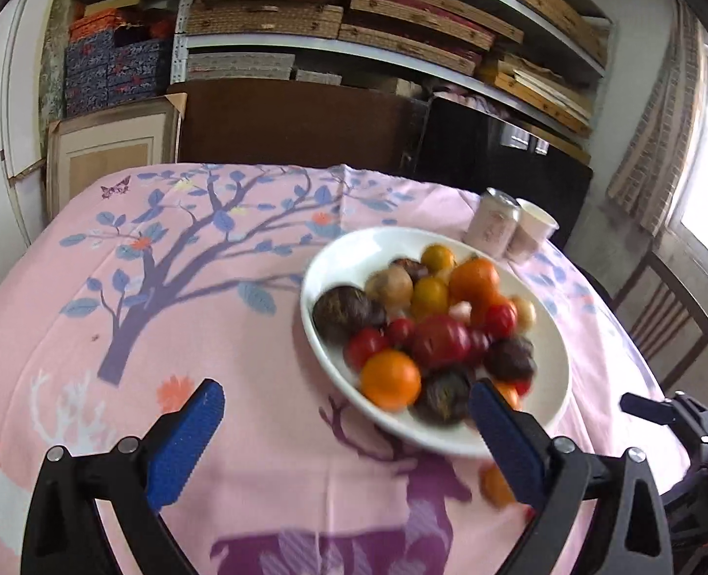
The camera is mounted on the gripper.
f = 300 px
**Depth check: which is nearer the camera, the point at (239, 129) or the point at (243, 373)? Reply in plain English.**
The closer one is the point at (243, 373).

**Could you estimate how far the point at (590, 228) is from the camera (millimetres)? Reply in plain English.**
1209 millimeters from the camera.

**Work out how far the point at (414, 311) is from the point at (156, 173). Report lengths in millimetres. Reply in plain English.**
I get 462 millimeters.

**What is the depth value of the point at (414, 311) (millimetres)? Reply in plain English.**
It's 255 millimeters away.

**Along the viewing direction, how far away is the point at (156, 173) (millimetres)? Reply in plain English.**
The point at (156, 173) sits about 400 millimeters away.

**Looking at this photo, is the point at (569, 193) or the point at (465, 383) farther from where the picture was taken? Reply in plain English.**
The point at (569, 193) is farther.

